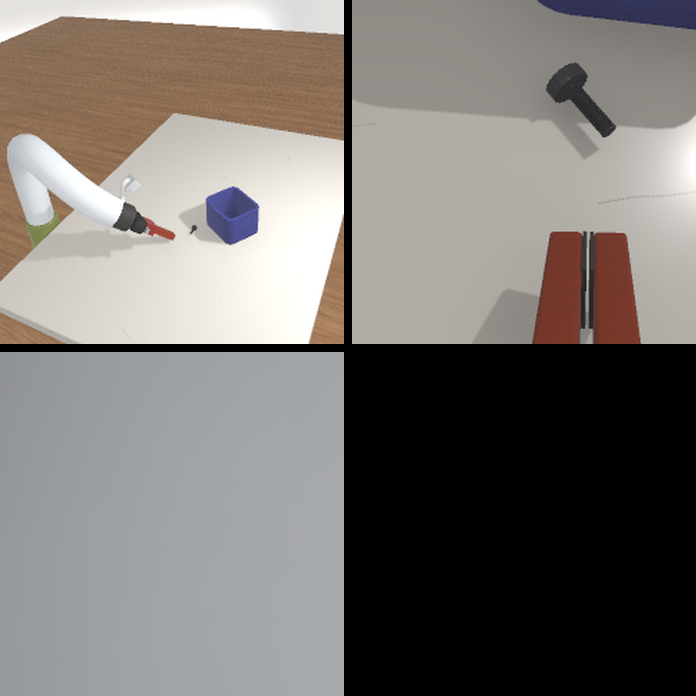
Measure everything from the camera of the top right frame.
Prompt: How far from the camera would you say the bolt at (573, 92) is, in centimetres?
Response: Approximately 20.8 cm.

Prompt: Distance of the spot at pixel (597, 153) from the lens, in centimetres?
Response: Approximately 20.8 cm.

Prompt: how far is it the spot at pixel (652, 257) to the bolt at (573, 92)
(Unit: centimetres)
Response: Approximately 6.1 cm.

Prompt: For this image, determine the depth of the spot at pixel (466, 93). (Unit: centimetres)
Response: Approximately 21.2 cm.

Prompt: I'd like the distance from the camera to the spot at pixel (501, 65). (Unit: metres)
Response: Approximately 0.220 m.

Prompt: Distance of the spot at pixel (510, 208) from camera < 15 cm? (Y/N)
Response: N.

